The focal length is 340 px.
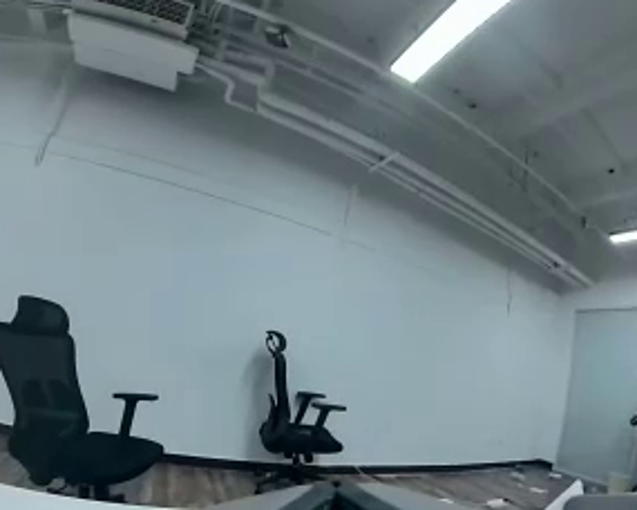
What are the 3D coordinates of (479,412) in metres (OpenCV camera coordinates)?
(1.832, 1.726, 3.287)

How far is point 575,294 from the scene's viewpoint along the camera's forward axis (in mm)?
4173

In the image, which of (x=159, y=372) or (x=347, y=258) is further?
(x=347, y=258)

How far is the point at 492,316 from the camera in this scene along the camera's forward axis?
3650mm

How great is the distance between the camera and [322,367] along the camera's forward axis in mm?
2690

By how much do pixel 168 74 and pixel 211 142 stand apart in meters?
0.620

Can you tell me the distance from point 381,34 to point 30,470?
3494 millimetres

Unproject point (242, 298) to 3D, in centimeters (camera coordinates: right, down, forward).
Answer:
(-58.9, 32.7, 256.9)

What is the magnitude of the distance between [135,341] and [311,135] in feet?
6.630

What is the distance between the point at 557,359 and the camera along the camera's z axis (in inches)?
158.58

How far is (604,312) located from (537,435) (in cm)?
193.5

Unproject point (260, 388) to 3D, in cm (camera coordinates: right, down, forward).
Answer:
(-46.0, 101.8, 245.3)

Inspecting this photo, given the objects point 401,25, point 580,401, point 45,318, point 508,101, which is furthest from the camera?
point 580,401

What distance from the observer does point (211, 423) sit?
88.28 inches

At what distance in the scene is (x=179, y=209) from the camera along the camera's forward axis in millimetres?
2538

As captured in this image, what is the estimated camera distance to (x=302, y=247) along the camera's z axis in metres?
2.873

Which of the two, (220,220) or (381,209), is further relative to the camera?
(381,209)

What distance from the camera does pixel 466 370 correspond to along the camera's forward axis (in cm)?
331.6

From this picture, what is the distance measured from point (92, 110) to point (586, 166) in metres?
4.926

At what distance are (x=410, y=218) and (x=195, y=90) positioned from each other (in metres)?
2.323

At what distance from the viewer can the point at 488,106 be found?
313.1 centimetres

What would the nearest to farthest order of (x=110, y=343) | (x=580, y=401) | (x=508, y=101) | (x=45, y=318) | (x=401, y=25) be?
(x=45, y=318) < (x=110, y=343) < (x=401, y=25) < (x=508, y=101) < (x=580, y=401)

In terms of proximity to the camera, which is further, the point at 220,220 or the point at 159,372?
the point at 220,220
